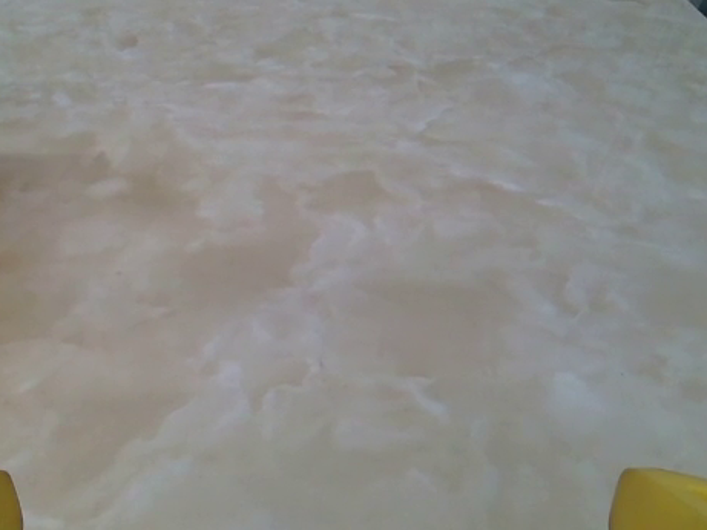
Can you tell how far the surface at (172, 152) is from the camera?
About 275 millimetres.
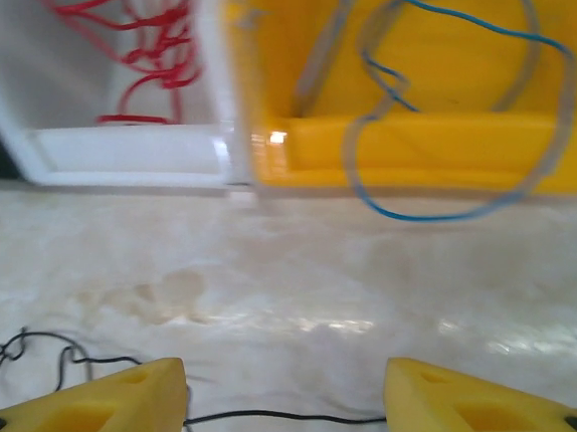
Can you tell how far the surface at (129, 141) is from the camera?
About 169 millimetres.
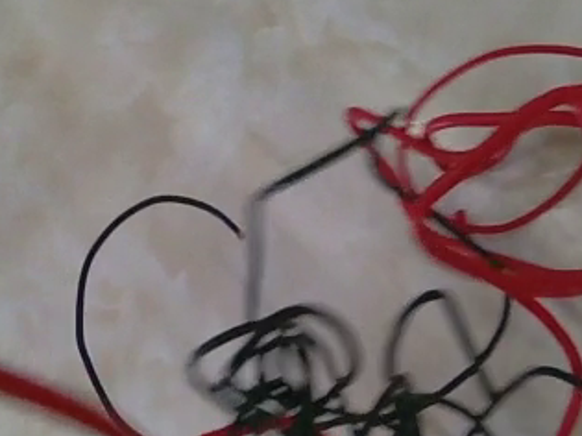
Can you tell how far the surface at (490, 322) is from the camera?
About 172 millimetres.
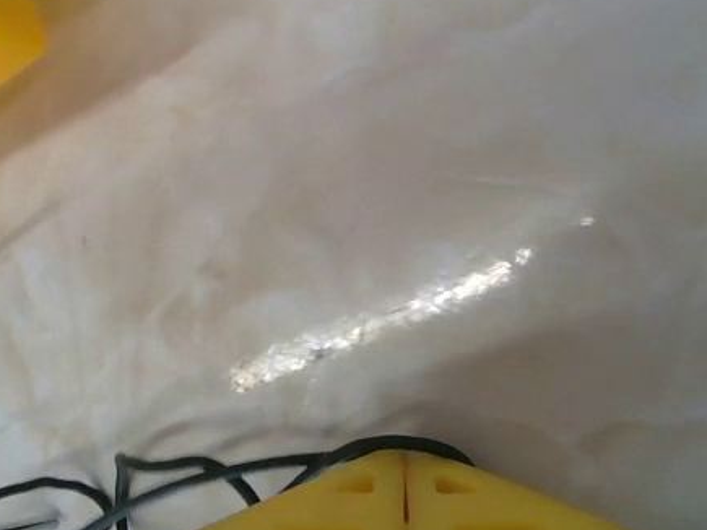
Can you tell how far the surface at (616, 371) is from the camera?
About 80 millimetres.
